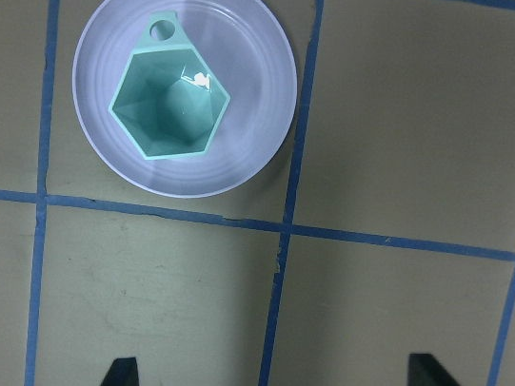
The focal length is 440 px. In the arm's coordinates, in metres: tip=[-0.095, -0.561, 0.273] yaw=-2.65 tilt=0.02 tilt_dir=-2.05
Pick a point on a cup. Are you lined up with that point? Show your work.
Cup: at (171, 106)
Where the gripper would land: (245, 236)
Gap right in the image: about -0.067 m
Gap up in the image: about 0.128 m
Image right, in the arm's axes = (cos(yaw), sin(yaw)) = (cos(-2.65), sin(-2.65)) = (-0.882, -0.472)
Image up, in the arm's axes = (-sin(yaw), cos(yaw)) = (0.472, -0.882)
Move = gap right * image right + gap up * image up = -0.067 * (-0.882, -0.472) + 0.128 * (0.472, -0.882) = (0.120, -0.081) m
Goal = tip + move = (-0.095, -0.561) + (0.120, -0.081) = (0.025, -0.642) m
Distance to move = sqrt(0.120^2 + (-0.081)^2) = 0.145 m
Lined up (within 0.02 m)? 0.145 >= 0.02, so no
